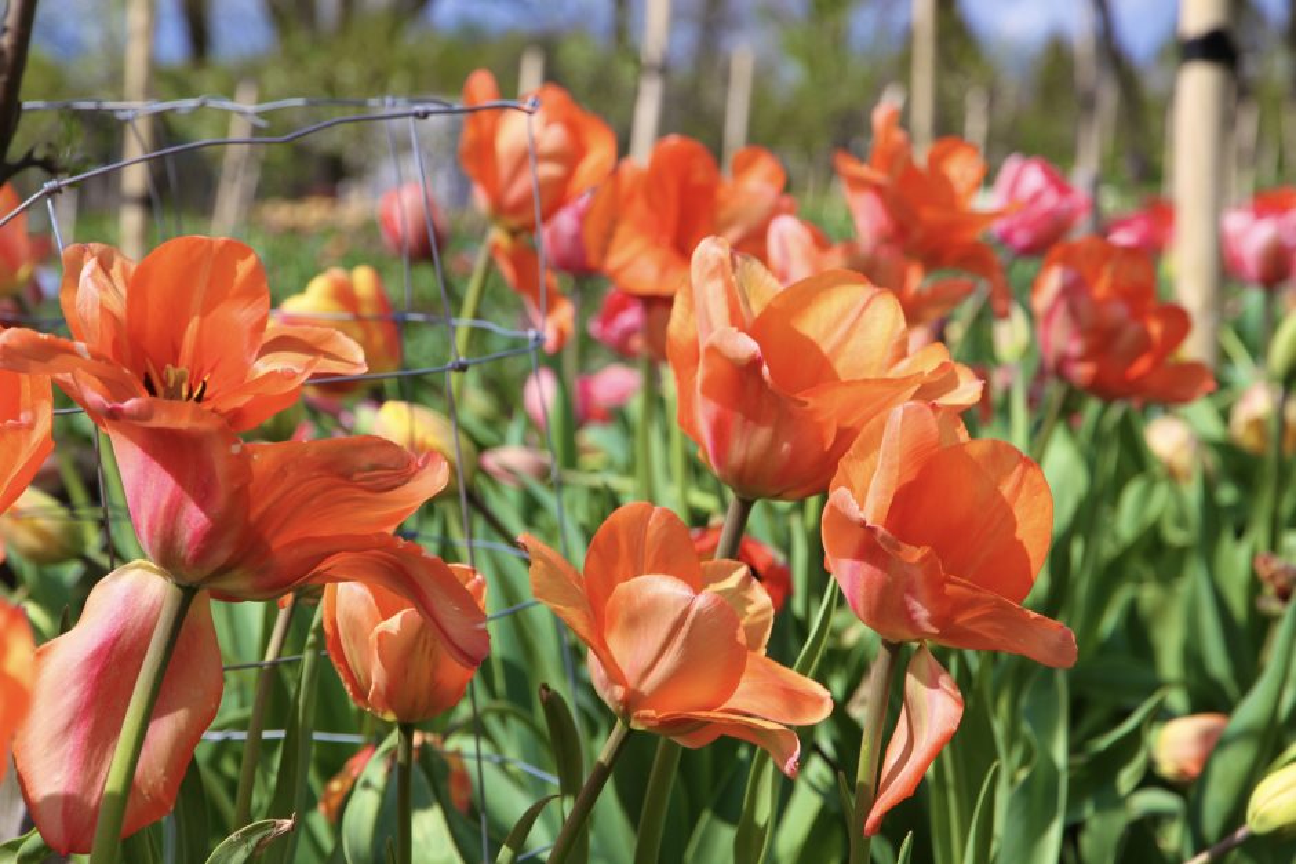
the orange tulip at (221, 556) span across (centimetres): 13.6
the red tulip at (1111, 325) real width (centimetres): 7.4
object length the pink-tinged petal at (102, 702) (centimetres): 8.2
